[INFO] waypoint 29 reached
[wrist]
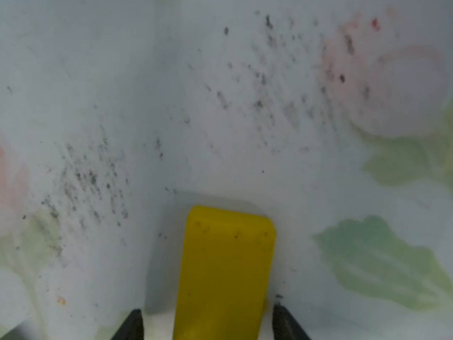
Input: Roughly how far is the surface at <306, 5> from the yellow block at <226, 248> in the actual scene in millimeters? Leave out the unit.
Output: 80
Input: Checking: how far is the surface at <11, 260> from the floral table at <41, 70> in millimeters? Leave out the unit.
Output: 78
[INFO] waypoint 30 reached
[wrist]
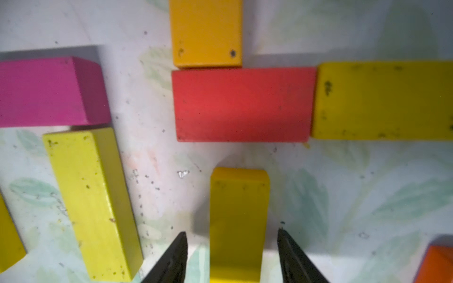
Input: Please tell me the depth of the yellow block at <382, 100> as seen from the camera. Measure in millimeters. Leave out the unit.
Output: 63
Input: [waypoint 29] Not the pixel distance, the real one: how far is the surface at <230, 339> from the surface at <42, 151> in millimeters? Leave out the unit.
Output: 99
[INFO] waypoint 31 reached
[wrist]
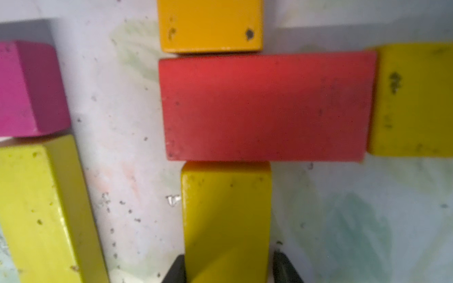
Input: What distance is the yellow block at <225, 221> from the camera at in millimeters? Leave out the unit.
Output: 76
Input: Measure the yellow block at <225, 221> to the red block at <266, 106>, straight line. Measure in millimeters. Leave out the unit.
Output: 37
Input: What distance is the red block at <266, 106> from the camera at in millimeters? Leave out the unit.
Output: 66
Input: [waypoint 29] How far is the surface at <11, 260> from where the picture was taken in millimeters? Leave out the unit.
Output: 94
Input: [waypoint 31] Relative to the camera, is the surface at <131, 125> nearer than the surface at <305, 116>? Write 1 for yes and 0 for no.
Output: 0
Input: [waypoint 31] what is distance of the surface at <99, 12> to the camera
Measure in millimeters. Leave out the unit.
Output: 76
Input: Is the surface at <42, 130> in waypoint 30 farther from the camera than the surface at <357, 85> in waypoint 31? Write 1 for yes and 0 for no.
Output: 1
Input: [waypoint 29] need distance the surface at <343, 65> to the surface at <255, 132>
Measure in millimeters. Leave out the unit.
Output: 35
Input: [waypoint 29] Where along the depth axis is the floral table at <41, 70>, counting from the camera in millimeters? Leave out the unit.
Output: 87
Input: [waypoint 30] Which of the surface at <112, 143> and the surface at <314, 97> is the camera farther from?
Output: surface at <112, 143>
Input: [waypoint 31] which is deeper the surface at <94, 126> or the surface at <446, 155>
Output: surface at <94, 126>
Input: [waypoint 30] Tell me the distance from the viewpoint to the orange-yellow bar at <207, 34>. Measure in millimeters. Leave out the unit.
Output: 63
